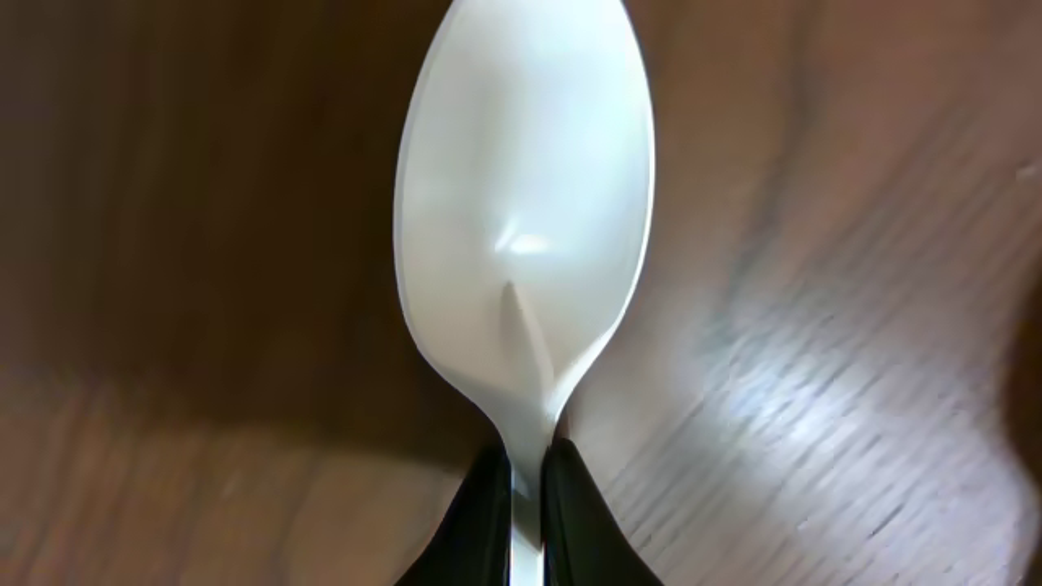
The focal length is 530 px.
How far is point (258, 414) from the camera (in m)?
0.096
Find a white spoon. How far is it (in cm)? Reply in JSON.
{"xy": [526, 155], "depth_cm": 7.7}
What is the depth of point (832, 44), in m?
0.076
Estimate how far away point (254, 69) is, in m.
0.077
